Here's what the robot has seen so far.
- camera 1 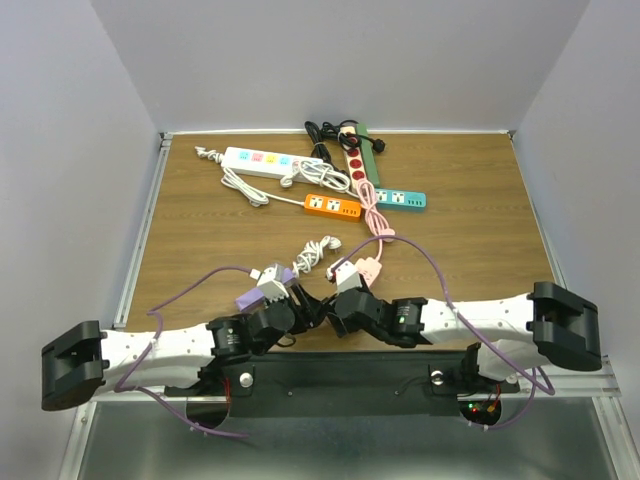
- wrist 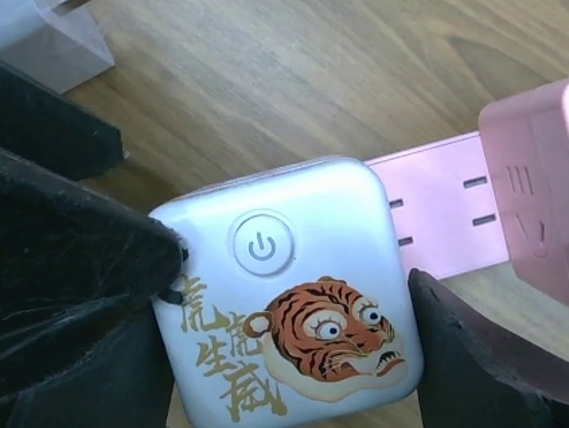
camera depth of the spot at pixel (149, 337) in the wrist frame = 4.7 inches
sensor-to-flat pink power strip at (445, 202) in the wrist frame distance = 6.7 inches
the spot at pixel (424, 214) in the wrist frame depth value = 6.8 inches
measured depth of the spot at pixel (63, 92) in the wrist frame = 8.1 inches
